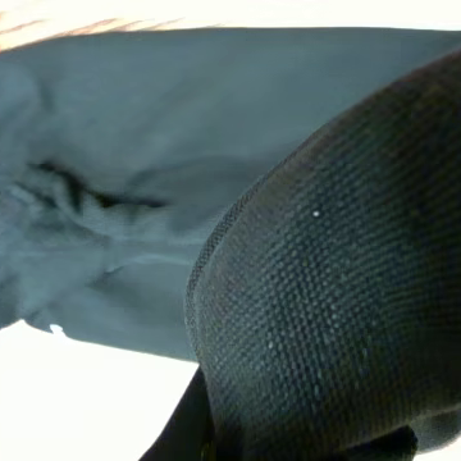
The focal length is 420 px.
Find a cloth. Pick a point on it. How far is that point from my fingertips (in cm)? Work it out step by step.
Where the fingertips would meet: pixel (242, 381), depth ≈ 9.5 cm
Cloth: pixel (51, 161), depth ≈ 22.9 cm
Forward = object depth − fingertip depth = 22.9 − 9.5 = 13.4 cm
Right of the fingertips ≈ -10.6 cm
Down from the fingertips ≈ -7.2 cm
Straight-line distance = √(forward² + right² + down²) = √(13.4² + (-10.6)² + (-7.2)²) = 18.5 cm
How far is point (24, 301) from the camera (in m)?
0.247
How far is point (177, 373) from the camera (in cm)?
26.7
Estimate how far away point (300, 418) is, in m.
0.064
